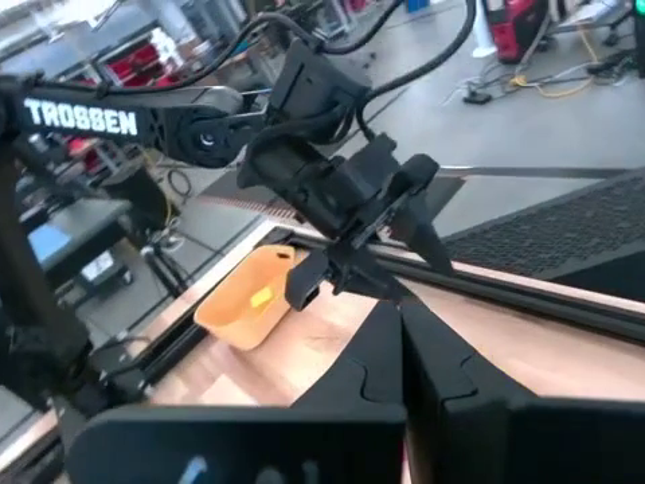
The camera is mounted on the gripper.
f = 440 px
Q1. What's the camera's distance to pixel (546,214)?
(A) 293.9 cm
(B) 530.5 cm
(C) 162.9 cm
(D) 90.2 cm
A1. (D) 90.2 cm

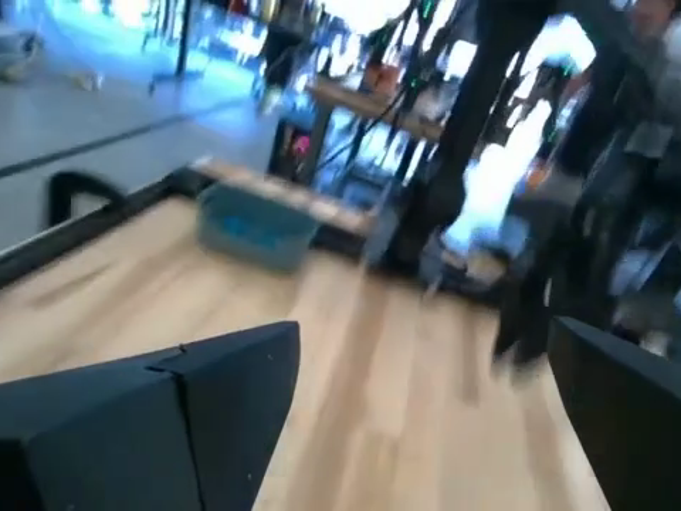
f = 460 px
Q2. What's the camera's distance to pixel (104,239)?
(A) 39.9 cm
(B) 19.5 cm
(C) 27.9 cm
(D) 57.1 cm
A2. (D) 57.1 cm

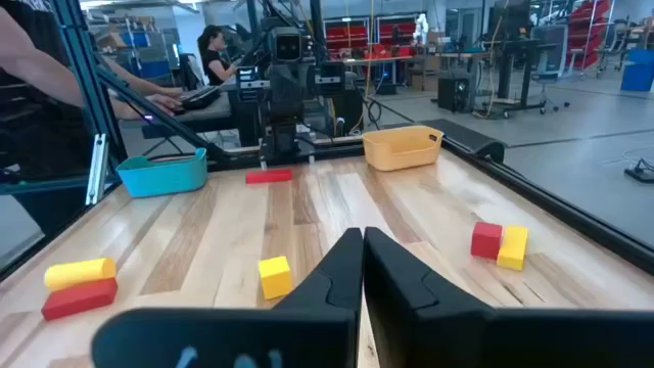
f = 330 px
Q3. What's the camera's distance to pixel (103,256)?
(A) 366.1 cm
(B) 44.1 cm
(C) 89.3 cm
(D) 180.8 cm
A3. (B) 44.1 cm

